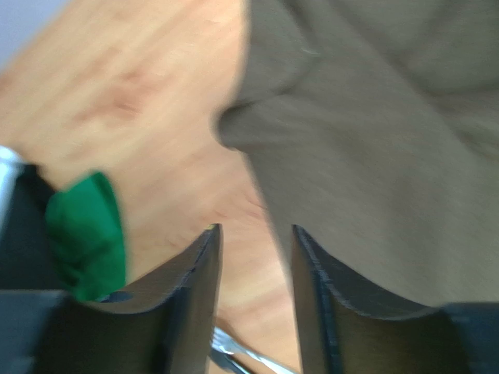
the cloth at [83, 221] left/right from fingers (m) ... left: 0.212
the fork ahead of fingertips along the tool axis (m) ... 0.027
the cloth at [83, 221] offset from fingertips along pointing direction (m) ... 0.149
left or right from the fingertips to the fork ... left
